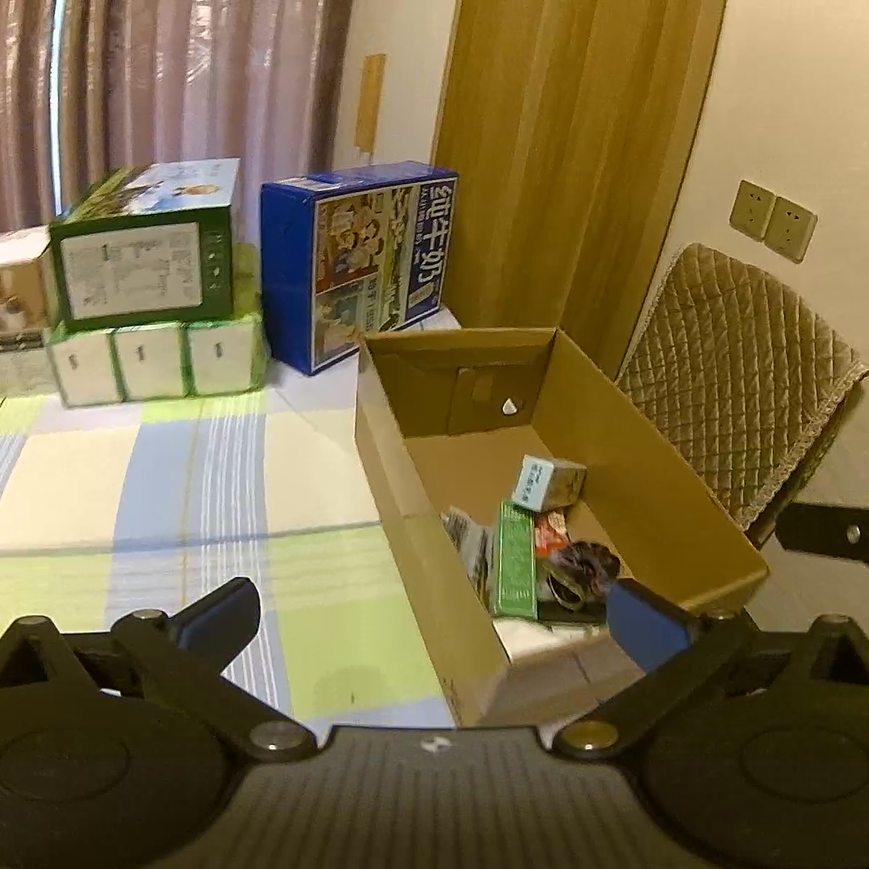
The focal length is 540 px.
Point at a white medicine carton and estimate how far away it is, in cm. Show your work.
Pixel: (548, 482)
Opposite edges: (540, 512), (555, 459)
Size in pixels = sqrt((555 - 540)**2 + (512 - 459)**2) = 55 px
Physical size ~ 4.4 cm
Depth = focal length * physical size / size in pixels = 540 * 4.4 / 55 = 43.2 cm
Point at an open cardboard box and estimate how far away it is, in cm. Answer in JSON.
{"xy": [650, 486], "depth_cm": 44.3}
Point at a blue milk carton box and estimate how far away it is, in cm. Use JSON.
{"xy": [363, 260], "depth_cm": 62.0}
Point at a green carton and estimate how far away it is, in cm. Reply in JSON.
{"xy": [516, 569], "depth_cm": 39.2}
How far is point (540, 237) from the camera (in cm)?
85.7
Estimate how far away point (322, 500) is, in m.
0.499
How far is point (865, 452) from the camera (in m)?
0.611
